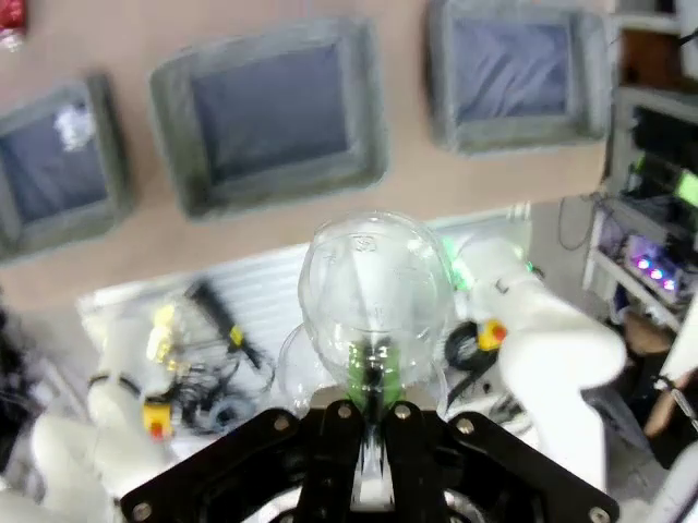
depth from camera for pixel x=621, y=154
Reply in plain English.
The estimated depth of pixel x=621, y=154 from the camera is 1.52 metres.

For pixel x=671, y=376 and pixel x=637, y=354, which is farther from the camera? Reply in plain English.
Between pixel x=671, y=376 and pixel x=637, y=354, the object deeper in the scene is pixel x=637, y=354.

please estimate depth for pixel x=22, y=278
Reply in plain English.
Pixel x=22, y=278 is at a depth of 0.55 metres.

Compared to pixel x=458, y=463, how much farther from the lens is pixel x=598, y=201? Reply in plain English.
The difference in camera distance, pixel x=598, y=201 minus pixel x=458, y=463, is 1.67 metres.

Estimate the true distance between pixel x=16, y=206 and pixel x=671, y=376. Reply in plain English.
As the crow flies, pixel x=16, y=206 to pixel x=671, y=376 is 2.18 metres.

distance from camera to pixel x=16, y=206? Reply in plain English.
The range from the camera to pixel x=16, y=206 is 0.48 metres.

